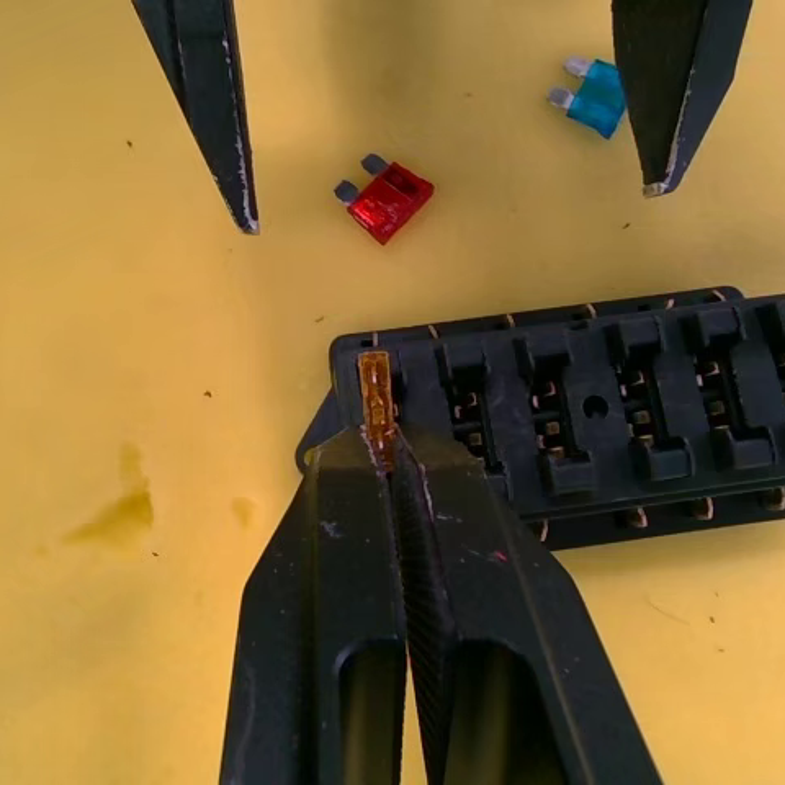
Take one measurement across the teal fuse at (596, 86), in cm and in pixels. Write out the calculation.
Actual size: about 1.8 cm
Endpoints: (577, 122), (609, 63)
Size in pixels = sqrt((609 - 577)^2 + (122 - 63)^2) = 67 px
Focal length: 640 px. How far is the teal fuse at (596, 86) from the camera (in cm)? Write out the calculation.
Depth = focal length * actual size / size in pixels = 640 * 1.8 / 67 = 17.2 cm
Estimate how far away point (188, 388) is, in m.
0.15
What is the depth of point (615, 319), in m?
0.14
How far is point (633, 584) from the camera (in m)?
0.14
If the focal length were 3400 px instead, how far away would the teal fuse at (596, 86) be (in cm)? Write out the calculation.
Depth = focal length * actual size / size in pixels = 3400 * 1.8 / 67 = 91.3 cm
